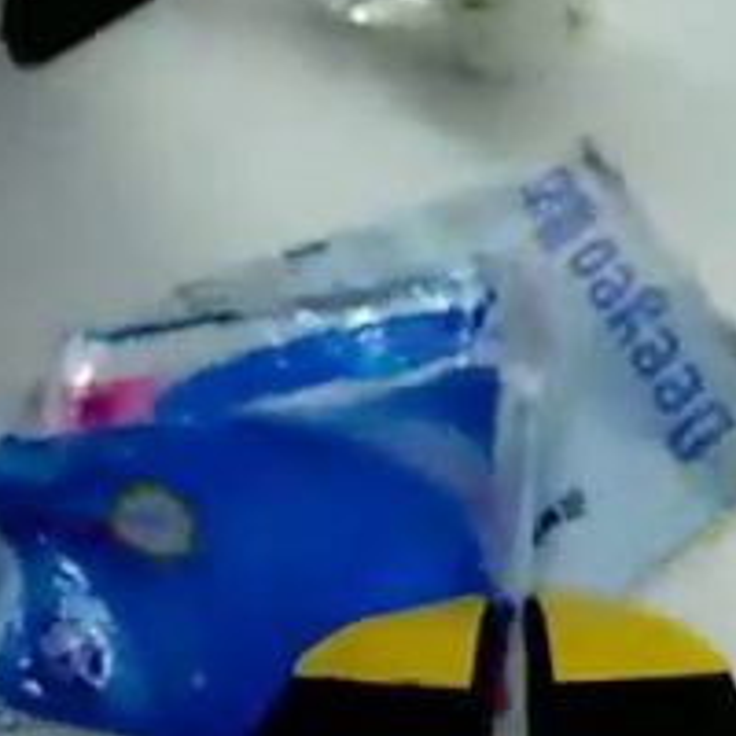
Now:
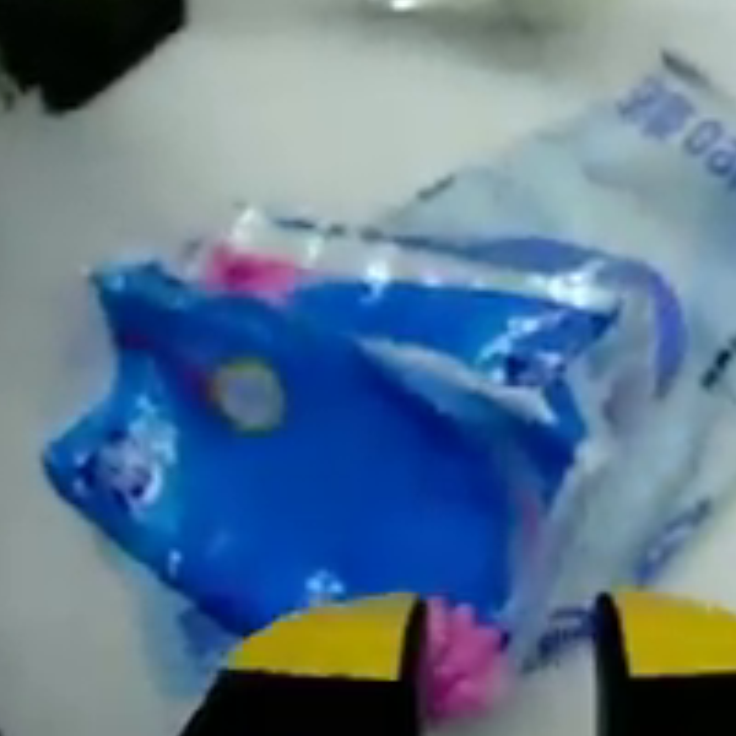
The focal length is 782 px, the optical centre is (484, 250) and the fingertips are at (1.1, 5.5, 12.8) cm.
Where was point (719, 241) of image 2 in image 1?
[584, 382]
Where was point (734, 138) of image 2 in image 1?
[624, 265]
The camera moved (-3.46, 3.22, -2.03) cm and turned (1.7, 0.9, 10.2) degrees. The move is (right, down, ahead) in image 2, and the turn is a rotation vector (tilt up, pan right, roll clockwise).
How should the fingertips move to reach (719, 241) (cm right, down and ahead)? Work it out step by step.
In image 1: (584, 382)
Lens distortion: small
Without the rotation = (584, 382) rotated by (-1.7, -0.9, -10.2) degrees = (596, 387)
Parallax in y = 387 − 241 = 146 px
Pixels from centre = 387 − 250 = 137 px
Depth = (focal length × move down − pixels from centre × move ahead) / parallax = (782 × 3.22 − 137 × (-2.03)) / 146 = (2518.04 − (-278.11)) / 146 = 2796.15 / 146 = 19.2 cm
Right of the camera = (x − centre x) × depth / focal length = (719 − 484) × 19.2 / 782 = 5.8 cm
Down from the camera = (y − centre y) × depth / focal length = (241 − 250) × 19.2 / 782 = -0.2 cm
Offset = (right, down, depth) − fingertips = (5.8, -0.2, 19.2) − (1.1, 5.5, 12.8) = (4.7, -5.7, 6.4) cm
Between the fingers? no
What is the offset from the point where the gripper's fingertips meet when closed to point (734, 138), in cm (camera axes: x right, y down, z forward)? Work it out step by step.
In image 1: (624, 265)
Lens distortion: small
Without the rotation = (624, 265) rotated by (-1.7, -0.9, -10.2) degrees = (614, 264)
Parallax in y = 264 − 138 = 126 px
Pixels from centre = 264 − 250 = 14 px
Depth = (focal length × move down − pixels from centre × move ahead) / parallax = (782 × 3.22 − 14 × (-2.03)) / 126 = (2518.04 − (-28.42)) / 126 = 2546.46 / 126 = 20.2 cm
Right of the camera ≈ 6.7 cm
Down from the camera ≈ -3.0 cm
Offset = (right, down, depth) − fingertips = (6.7, -3.0, 20.2) − (1.1, 5.5, 12.8) = (5.6, -8.5, 7.4) cm
Between the fingers? no
